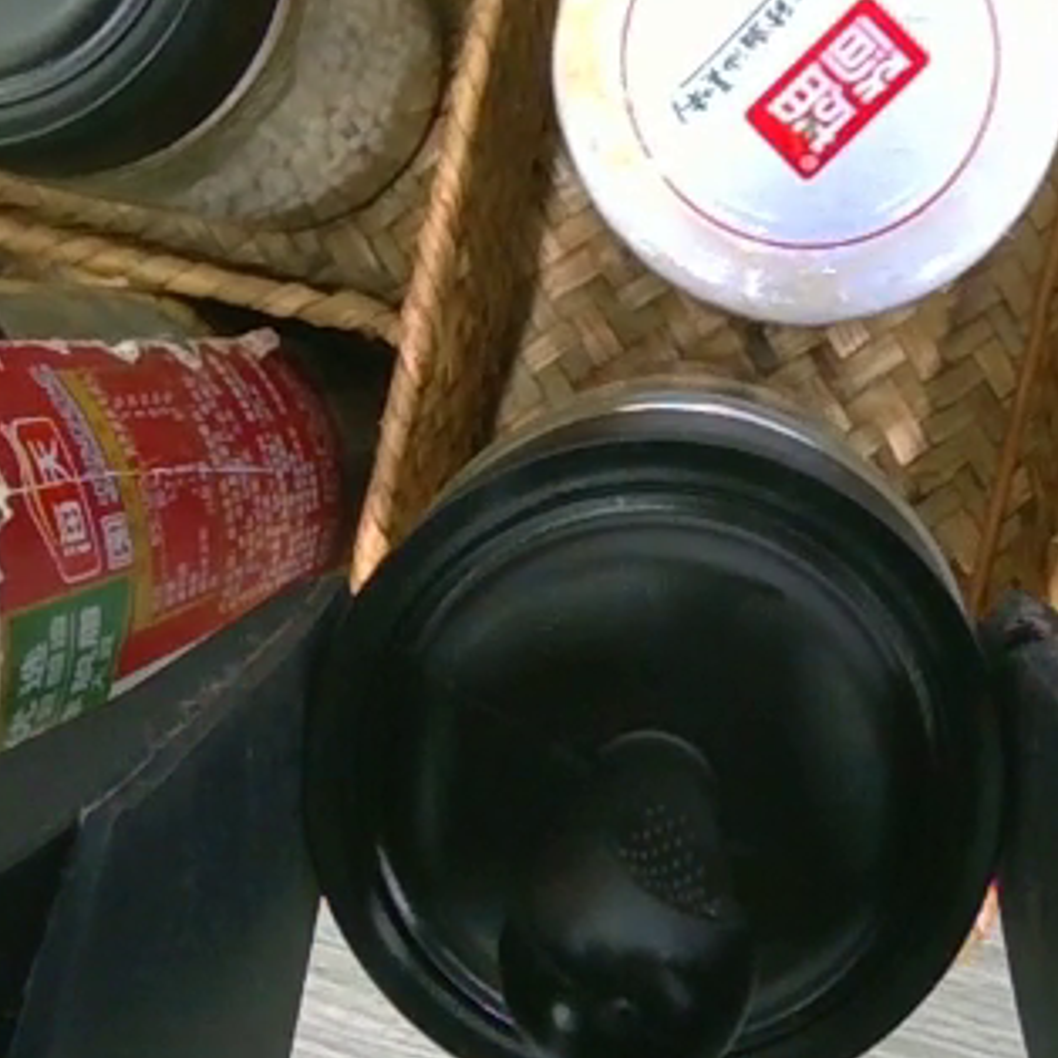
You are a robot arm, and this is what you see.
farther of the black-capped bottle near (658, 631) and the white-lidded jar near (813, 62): the white-lidded jar
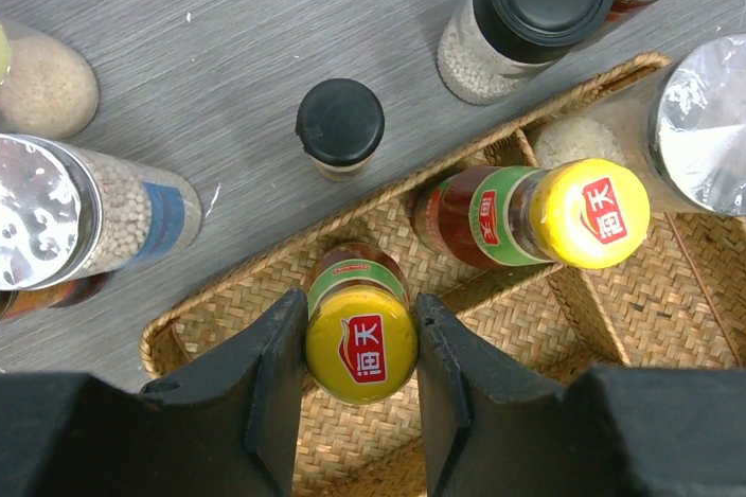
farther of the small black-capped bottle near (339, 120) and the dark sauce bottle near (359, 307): the small black-capped bottle
